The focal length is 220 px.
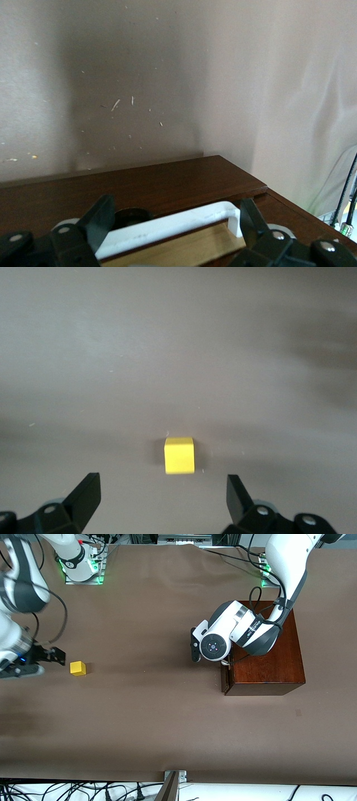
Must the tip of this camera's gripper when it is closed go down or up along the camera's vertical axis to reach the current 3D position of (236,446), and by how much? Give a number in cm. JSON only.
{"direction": "down", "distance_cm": 2.7}

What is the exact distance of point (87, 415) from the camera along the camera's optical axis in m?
0.416

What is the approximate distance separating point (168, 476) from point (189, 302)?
33.2 centimetres

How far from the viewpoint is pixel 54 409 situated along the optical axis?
1.367 ft

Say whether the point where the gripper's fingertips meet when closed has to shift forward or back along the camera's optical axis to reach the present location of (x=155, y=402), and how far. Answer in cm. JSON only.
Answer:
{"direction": "forward", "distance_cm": 24.4}

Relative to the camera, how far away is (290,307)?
38.2cm

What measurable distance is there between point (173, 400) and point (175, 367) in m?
0.061

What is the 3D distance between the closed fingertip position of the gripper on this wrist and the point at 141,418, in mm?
258

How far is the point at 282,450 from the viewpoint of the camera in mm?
408

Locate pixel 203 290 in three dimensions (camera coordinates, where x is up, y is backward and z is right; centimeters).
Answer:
(19.9, -38.4, 4.1)

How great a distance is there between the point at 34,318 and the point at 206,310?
0.321 m

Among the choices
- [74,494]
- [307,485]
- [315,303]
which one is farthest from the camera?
[307,485]

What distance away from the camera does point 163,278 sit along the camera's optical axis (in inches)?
15.15

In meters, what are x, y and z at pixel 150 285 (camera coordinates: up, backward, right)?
(0.209, -0.387, -0.053)

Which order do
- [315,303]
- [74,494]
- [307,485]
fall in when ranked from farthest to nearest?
[307,485]
[315,303]
[74,494]

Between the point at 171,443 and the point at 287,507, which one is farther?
the point at 287,507

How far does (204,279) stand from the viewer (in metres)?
0.382

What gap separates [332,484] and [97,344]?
0.521m

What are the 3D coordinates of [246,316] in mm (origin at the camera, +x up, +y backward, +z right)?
(153, -386, 120)

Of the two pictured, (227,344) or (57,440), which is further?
(57,440)

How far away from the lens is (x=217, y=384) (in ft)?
1.315

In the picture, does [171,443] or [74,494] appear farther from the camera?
[171,443]

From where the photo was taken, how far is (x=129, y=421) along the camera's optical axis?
16.30 inches

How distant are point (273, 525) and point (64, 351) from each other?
1.412ft

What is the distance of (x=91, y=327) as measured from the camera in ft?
1.307

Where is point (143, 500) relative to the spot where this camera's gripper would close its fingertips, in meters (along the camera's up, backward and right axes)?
(-0.139, -0.266, -0.063)

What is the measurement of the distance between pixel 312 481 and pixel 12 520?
467 millimetres
